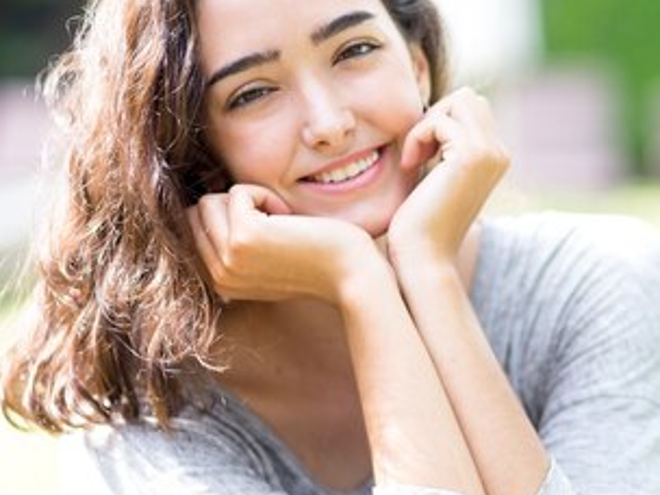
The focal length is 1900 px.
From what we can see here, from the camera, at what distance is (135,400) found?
229 centimetres

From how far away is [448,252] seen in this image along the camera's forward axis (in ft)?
7.51

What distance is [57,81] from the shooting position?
8.71ft

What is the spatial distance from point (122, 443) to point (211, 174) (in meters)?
0.39

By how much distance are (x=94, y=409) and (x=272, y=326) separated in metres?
0.31

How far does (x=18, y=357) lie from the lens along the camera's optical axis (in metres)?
2.39

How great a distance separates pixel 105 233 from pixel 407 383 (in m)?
0.48

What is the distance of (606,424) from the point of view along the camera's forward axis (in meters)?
2.26

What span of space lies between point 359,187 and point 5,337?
0.51 meters

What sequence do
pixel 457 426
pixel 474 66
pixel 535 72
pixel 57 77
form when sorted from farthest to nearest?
pixel 535 72 > pixel 474 66 > pixel 57 77 > pixel 457 426

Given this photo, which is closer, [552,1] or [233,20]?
[233,20]

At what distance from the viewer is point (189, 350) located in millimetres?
2221

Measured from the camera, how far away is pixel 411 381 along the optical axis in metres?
2.11

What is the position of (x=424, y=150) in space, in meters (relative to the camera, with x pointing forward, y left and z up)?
(2.43, -0.12, 0.12)

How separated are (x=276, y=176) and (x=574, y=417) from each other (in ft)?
1.54

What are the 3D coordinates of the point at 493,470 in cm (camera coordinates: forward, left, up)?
(203, -18, -24)

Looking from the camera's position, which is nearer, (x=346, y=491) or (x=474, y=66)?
(x=346, y=491)

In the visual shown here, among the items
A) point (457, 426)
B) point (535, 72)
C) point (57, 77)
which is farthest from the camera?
point (535, 72)

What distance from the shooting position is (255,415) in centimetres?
234

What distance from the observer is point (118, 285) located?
2308 millimetres

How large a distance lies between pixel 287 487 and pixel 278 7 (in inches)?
23.1

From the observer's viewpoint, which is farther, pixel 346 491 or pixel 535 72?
pixel 535 72

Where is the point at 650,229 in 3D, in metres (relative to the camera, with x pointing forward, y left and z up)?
(2.51, -0.43, 0.02)
